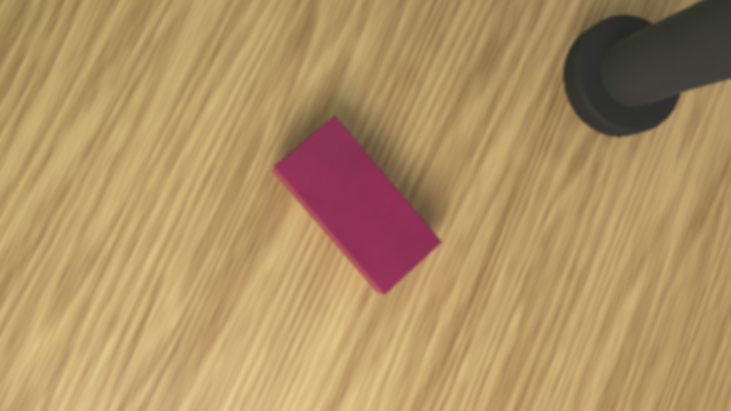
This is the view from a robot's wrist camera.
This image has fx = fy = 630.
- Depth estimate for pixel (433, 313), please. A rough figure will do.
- 451 millimeters
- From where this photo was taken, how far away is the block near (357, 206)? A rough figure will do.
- 414 millimeters
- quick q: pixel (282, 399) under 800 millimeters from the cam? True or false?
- true
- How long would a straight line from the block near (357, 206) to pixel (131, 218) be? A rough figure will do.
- 148 millimeters
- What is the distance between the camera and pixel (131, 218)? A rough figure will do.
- 416 millimeters
